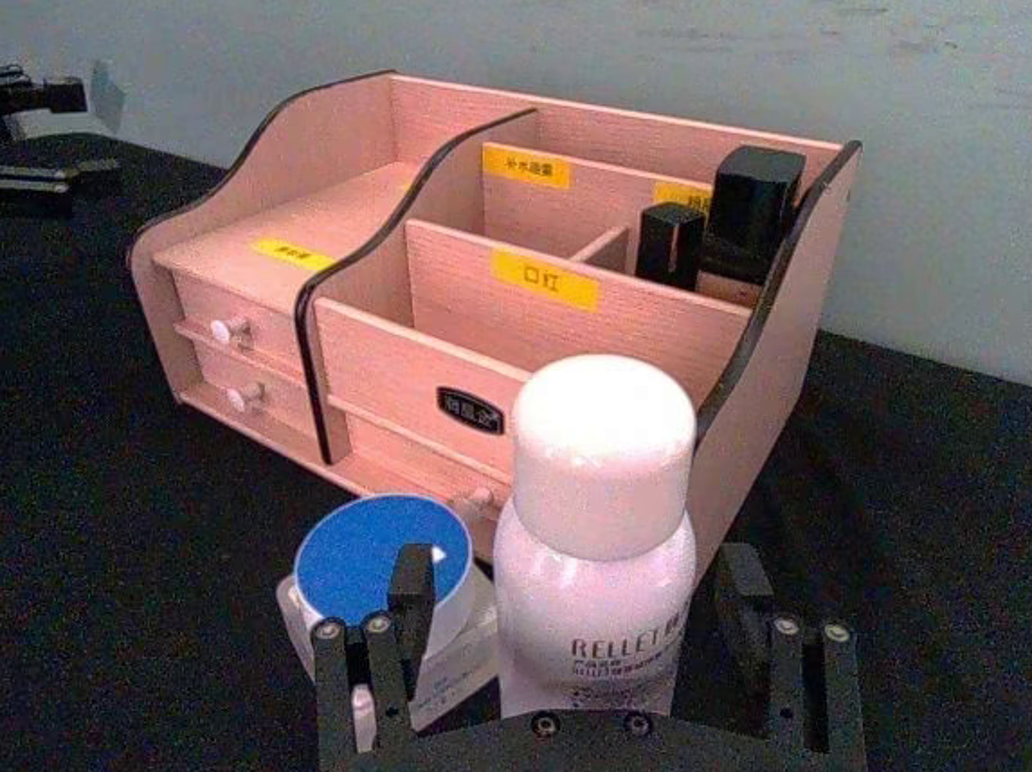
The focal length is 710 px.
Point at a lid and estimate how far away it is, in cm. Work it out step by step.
Location: (602, 421)
Edges: (603, 355), (603, 558)
Apparent span = 558 - 355 = 203 px
Real span ≈ 4.0 cm
Depth = focal length * real span / apparent span = 710 * 4.0 / 203 = 14.0 cm
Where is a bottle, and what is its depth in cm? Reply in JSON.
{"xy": [593, 556], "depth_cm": 13.4}
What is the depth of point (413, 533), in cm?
22.5
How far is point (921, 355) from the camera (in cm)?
43.2
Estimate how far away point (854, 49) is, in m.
0.377
